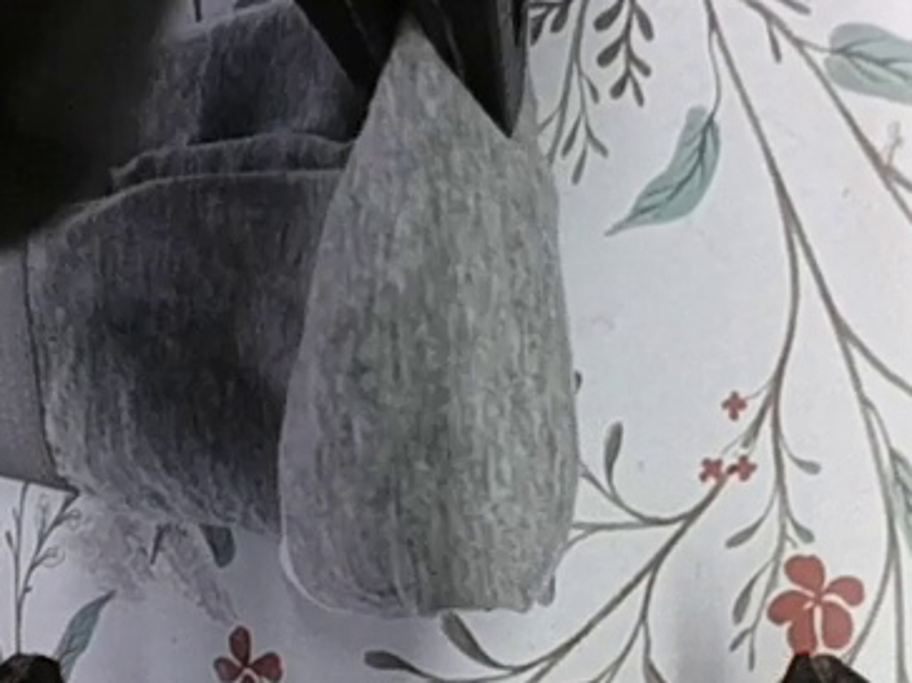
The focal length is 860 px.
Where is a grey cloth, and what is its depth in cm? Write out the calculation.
Position in the image: (430, 433)
Edge pixels: (428, 43), (428, 613)
Apparent span = 613 − 43 = 570 px
Physical span ≈ 7.6 cm
Depth = focal length × physical span ÷ apparent span = 860 × 7.6 ÷ 570 = 11.5 cm
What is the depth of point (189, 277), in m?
0.15
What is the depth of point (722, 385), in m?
0.13
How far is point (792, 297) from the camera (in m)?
0.13
